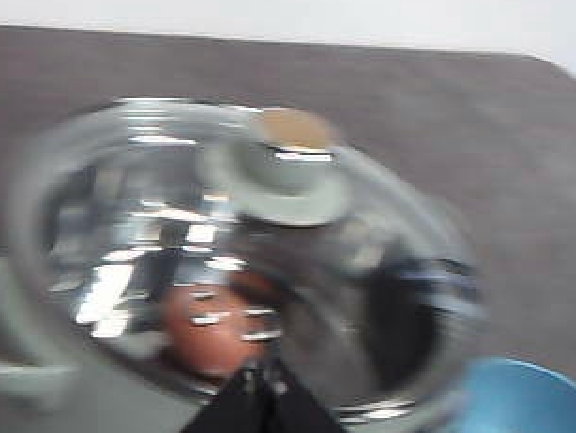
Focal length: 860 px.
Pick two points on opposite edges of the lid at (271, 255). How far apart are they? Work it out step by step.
Real span: about 23.9 cm
Edge pixels: (4, 217), (475, 285)
Span in the image = sqrt((475 - 4)^2 + (285 - 217)^2) = 476 px
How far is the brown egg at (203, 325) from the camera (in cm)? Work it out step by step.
Real span: about 5.4 cm
Edge pixels: (164, 304), (255, 354)
Span in the image = sqrt((255 - 164)^2 + (354 - 304)^2) = 104 px
Depth = focal length * real span / span in the image = 860 * 5.4 / 104 = 44.7 cm
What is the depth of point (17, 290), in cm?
34.6
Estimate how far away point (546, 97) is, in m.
1.096
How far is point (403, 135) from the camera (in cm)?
88.1
